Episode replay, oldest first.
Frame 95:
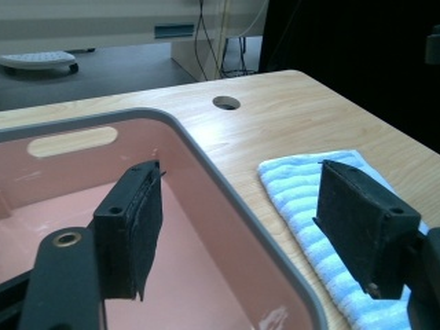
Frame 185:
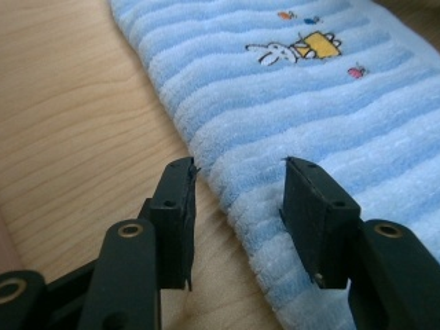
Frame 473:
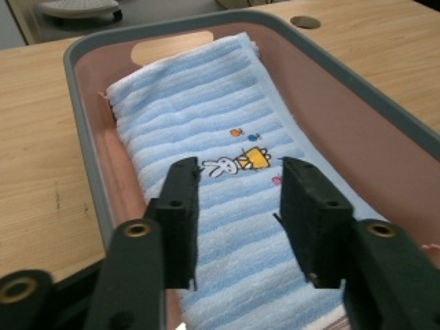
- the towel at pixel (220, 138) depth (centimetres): 27.1
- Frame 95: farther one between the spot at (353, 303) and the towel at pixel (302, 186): towel at pixel (302, 186)
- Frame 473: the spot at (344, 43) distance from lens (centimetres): 44.4
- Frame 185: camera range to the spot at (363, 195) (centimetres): 11.6
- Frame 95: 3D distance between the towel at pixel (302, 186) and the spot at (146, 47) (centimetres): 210.5
